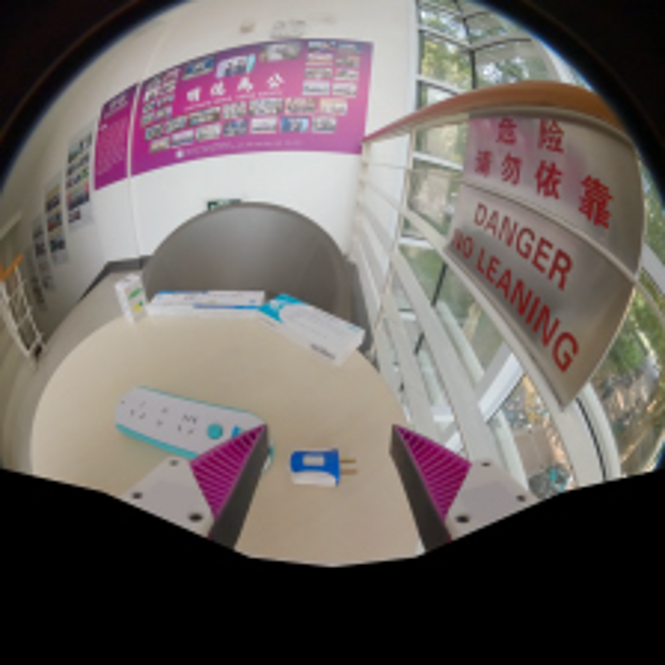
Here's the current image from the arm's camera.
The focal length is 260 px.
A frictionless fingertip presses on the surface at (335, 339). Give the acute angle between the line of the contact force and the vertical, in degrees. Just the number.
7
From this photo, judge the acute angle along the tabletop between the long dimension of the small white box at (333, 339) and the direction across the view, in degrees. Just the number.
32
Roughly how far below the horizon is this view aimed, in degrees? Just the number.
38
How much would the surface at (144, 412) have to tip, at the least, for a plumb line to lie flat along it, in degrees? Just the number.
89
